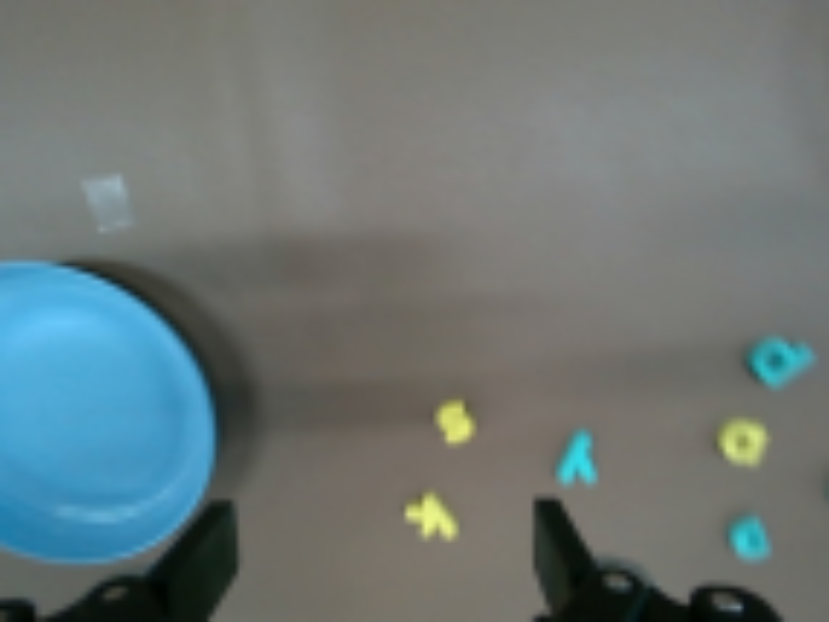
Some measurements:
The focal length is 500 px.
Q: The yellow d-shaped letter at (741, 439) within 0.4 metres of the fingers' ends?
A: yes
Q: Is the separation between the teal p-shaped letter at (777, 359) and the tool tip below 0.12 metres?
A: no
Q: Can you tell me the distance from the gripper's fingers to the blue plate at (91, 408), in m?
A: Close to 0.260 metres.
